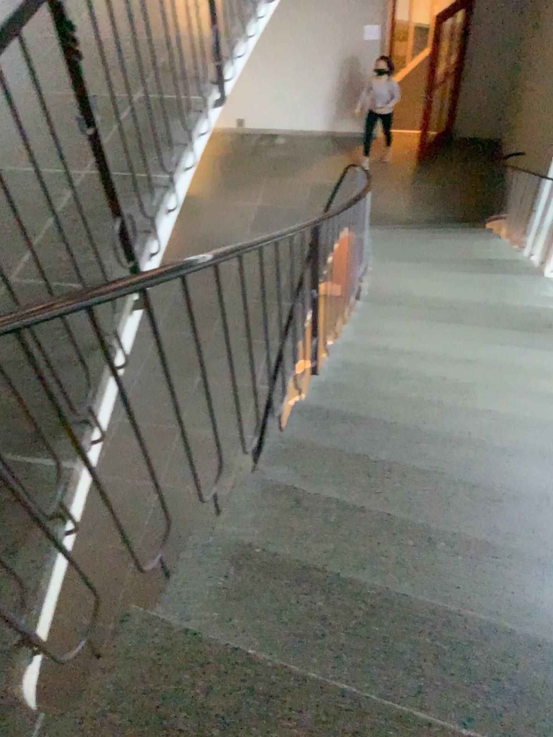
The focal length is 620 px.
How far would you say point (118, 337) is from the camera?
1.98 m

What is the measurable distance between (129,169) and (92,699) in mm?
1938

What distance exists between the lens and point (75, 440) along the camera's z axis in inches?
55.0

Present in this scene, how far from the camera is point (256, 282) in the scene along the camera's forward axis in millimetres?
1896

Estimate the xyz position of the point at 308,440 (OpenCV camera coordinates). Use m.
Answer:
(0.13, 0.31, 2.36)

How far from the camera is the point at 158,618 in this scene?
1381mm

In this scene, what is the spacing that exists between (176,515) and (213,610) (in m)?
0.27

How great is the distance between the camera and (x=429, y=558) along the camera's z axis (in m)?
1.76

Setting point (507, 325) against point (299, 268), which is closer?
point (299, 268)

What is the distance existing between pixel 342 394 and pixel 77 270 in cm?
133

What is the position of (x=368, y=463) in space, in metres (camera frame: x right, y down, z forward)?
(0.34, 0.37, 2.23)

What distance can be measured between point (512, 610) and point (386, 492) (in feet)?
1.92

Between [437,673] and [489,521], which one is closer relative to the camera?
[437,673]

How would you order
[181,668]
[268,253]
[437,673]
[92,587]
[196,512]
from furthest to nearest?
[268,253] > [196,512] > [437,673] > [181,668] > [92,587]

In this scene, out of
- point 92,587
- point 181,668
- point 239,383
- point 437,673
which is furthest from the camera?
point 239,383

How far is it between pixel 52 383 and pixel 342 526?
3.05 feet

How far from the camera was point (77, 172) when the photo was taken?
244 cm

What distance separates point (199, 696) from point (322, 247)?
229cm

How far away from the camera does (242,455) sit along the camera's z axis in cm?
207

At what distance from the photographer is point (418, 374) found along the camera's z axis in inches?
124

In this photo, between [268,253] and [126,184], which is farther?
[126,184]

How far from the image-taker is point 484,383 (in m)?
3.08

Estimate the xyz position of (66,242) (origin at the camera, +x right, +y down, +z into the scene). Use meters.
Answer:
(-0.69, -0.39, 2.04)
